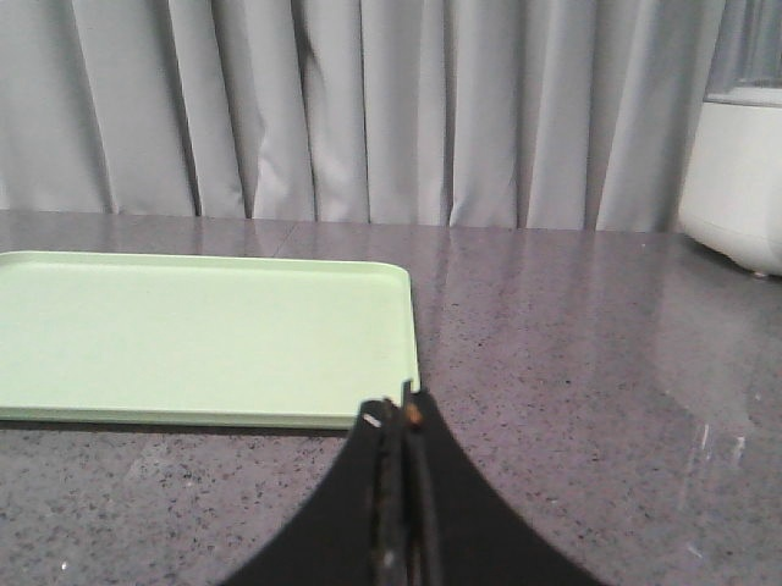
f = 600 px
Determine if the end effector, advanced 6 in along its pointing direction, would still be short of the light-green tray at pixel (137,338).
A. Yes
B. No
A. Yes
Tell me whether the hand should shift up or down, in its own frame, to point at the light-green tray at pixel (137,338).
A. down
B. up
A. down
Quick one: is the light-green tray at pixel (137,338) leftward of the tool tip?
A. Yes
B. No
A. Yes
